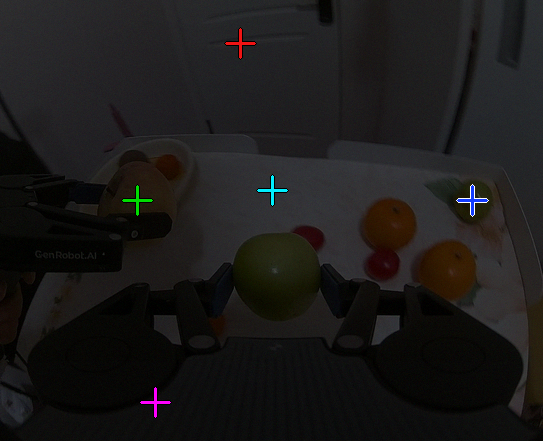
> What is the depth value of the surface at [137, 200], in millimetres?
162 millimetres
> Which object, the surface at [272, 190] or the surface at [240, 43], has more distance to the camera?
the surface at [240, 43]
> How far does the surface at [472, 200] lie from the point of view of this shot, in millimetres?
229 millimetres
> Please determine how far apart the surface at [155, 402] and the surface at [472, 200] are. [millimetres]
325 millimetres
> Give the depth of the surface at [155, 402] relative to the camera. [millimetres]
34 millimetres
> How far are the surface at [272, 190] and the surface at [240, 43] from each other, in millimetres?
1035 millimetres
